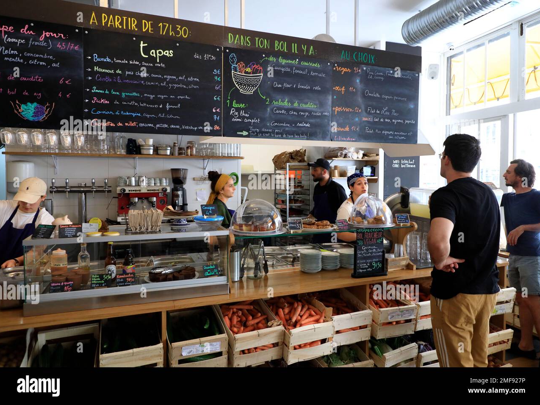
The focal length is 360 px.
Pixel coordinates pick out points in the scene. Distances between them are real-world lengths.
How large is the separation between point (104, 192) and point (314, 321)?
14.7 ft

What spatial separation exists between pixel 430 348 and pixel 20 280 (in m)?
2.97

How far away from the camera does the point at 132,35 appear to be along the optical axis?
8.22ft

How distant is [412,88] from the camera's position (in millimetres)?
3498

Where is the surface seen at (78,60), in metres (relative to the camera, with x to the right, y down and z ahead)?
(-1.29, -0.96, 2.41)

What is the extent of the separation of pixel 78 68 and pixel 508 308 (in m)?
3.86

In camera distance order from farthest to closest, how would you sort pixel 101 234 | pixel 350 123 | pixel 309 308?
pixel 350 123, pixel 309 308, pixel 101 234

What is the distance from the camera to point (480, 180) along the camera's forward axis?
21.2 feet

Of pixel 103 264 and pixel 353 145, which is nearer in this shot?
pixel 103 264

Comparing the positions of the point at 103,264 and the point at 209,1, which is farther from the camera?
the point at 209,1

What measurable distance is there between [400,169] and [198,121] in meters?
5.20

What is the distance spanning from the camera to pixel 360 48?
3193 mm

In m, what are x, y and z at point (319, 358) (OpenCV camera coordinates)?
(0.36, 1.13, 2.58)

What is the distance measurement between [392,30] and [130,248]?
564 centimetres

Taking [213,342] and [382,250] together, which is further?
[382,250]

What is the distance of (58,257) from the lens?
2062mm

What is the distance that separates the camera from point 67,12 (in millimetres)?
2352

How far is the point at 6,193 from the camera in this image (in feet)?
17.1

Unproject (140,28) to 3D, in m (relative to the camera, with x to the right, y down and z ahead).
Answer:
(-0.91, -1.23, 2.52)

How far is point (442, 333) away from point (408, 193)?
1670 millimetres

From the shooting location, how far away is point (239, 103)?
2858mm

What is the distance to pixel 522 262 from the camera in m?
3.79

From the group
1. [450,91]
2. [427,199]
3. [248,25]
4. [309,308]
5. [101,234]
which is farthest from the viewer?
[450,91]
